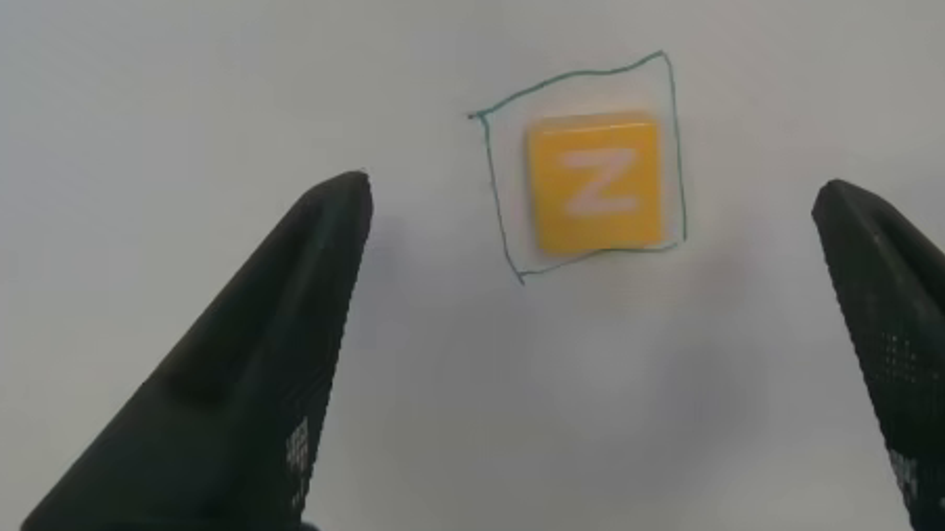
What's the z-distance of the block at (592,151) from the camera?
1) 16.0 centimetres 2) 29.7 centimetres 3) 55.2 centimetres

1) 16.0 centimetres

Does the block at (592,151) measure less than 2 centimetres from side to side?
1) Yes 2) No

2) No

